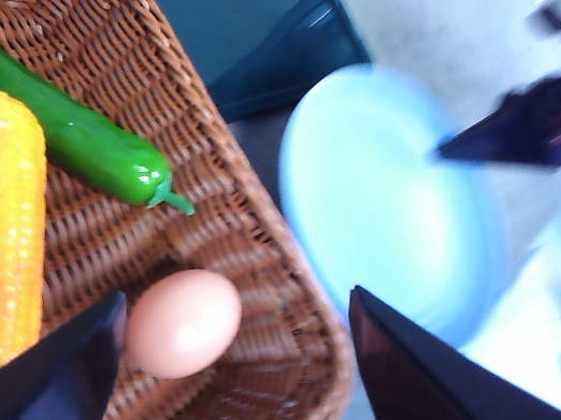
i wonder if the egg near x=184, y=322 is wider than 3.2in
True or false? false
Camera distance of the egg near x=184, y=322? Approximately 21.2cm.
